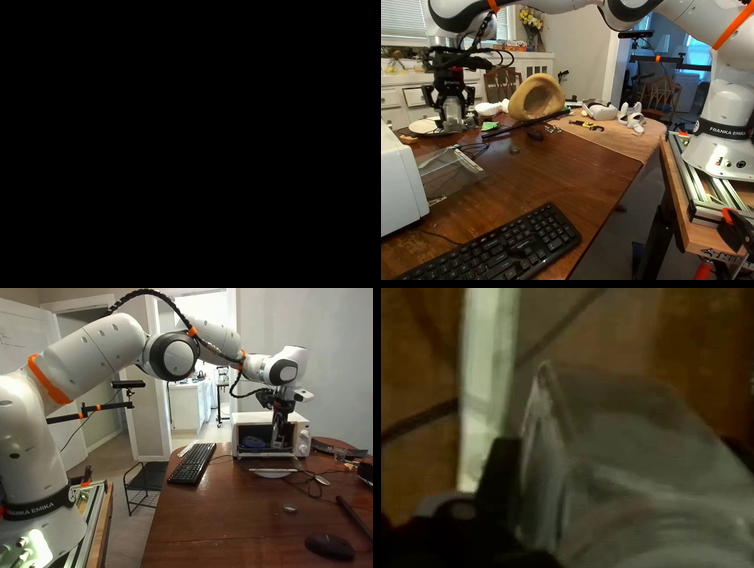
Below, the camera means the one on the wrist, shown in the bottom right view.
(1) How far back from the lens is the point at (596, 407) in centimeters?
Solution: 16.1 cm
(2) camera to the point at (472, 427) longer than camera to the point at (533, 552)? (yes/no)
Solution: Yes
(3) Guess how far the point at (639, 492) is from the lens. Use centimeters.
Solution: 12.6 cm
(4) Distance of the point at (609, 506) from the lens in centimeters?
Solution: 12.2 cm
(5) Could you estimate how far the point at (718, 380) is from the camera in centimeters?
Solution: 36.9 cm
